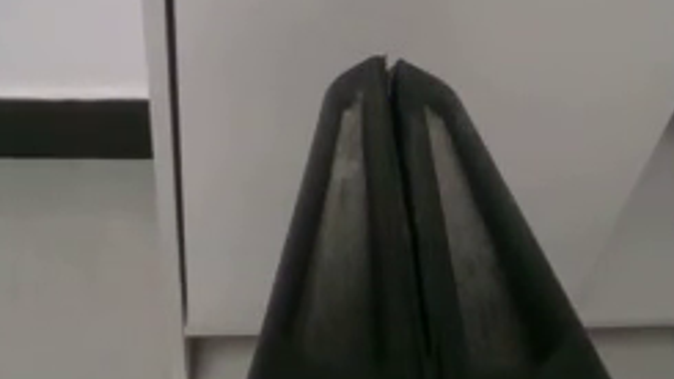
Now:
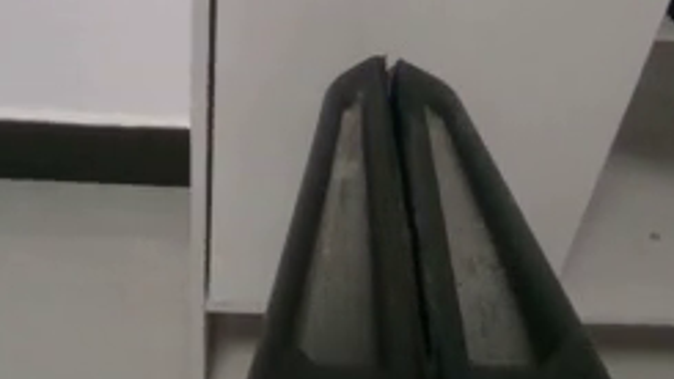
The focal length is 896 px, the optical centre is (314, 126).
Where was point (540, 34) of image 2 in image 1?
[571, 36]
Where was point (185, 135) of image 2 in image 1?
[156, 109]
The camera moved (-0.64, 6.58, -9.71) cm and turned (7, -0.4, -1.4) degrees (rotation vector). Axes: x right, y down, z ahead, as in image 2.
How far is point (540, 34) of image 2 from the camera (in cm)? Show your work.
Same point in image 1: (571, 36)
Lens distortion: small
Corrected for the turn = (571, 36) rotated by (-7, 0.4, 1.4) degrees = (577, 152)
Shift in y = 152 − 34 = 118 px
Pixels from centre = 152 − 126 = 26 px
Depth = (focal length × move down − pixels from centre × move ahead) ÷ shift = (896 × 6.58 − 26 × (-9.71)) ÷ 118 = (5895.68 − (-252.46)) ÷ 118 = 6148.14 ÷ 118 = 52.1 cm
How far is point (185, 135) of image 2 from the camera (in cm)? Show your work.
Same point in image 1: (156, 109)
Lens distortion: small
Corrected for the turn = (156, 109) rotated by (-7, 0.4, 1.4) degrees = (161, 215)
Shift in y = 215 − 135 = 80 px
Pixels from centre = 215 − 126 = 89 px
Depth = (focal length × move down − pixels from centre × move ahead) ÷ shift = (896 × 6.58 − 89 × (-9.71)) ÷ 80 = (5895.68 − (-864.19)) ÷ 80 = 6759.87 ÷ 80 = 84.5 cm
